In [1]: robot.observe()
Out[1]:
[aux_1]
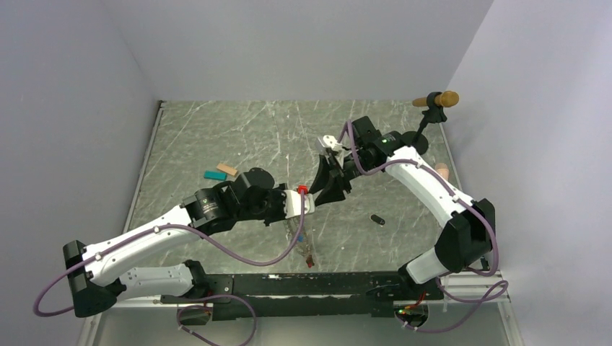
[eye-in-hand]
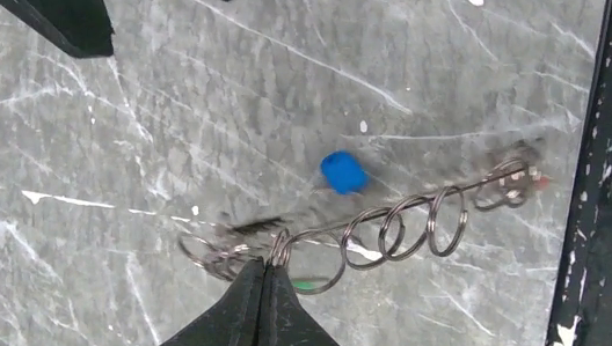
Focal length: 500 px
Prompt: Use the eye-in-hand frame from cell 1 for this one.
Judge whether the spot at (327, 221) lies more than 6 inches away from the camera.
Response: Yes.

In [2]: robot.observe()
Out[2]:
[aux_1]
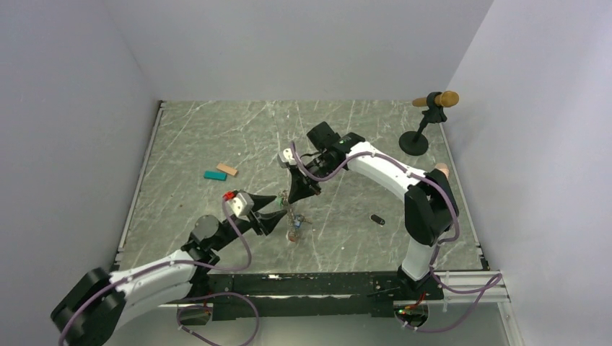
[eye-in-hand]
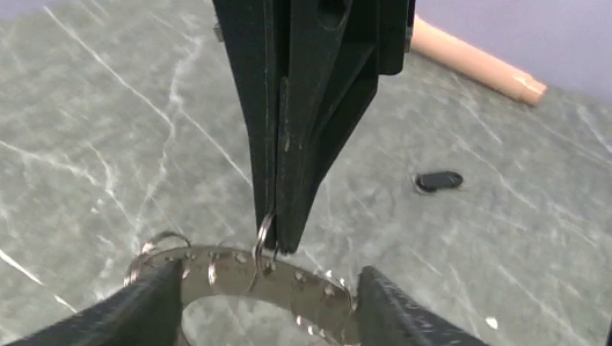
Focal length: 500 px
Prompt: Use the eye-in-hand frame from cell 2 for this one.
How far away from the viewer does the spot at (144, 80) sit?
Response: 21.2 inches.

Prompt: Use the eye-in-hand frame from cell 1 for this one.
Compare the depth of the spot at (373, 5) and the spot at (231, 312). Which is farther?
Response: The spot at (373, 5).

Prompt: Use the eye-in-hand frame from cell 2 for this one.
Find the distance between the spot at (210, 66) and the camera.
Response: 22.9 inches.

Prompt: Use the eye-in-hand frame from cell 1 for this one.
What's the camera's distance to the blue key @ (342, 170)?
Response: 13.6 inches.

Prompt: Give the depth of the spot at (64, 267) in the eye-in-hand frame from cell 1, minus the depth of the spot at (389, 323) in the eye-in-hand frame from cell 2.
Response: 12.6 inches.

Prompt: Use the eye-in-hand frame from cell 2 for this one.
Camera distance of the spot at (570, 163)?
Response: 20.6 inches.

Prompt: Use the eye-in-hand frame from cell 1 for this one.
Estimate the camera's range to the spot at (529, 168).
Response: 12.5 inches.

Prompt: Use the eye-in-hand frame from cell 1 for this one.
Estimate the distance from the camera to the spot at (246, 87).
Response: 14.8 inches.

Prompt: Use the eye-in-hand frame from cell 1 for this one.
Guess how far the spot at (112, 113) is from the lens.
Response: 16.2 inches.

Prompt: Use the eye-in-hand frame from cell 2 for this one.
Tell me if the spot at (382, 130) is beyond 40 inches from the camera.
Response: No.

